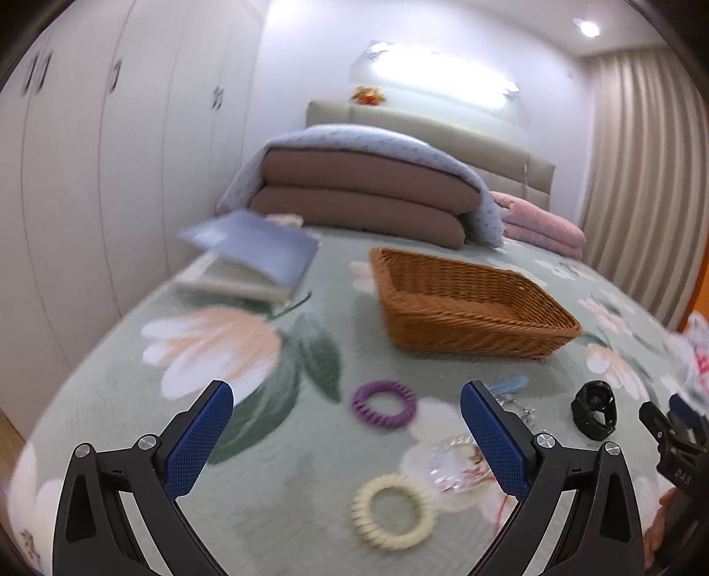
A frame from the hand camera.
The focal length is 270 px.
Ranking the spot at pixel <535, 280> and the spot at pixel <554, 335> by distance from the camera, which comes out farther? The spot at pixel <535, 280>.
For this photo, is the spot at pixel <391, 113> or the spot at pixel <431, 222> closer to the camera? The spot at pixel <431, 222> is closest.
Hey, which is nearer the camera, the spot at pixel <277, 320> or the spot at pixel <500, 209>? The spot at pixel <277, 320>.
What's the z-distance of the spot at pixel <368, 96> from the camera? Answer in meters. The spot at pixel <368, 96> sits about 1.463 m away.
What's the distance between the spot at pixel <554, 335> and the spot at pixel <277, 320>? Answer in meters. About 0.330 m apart.
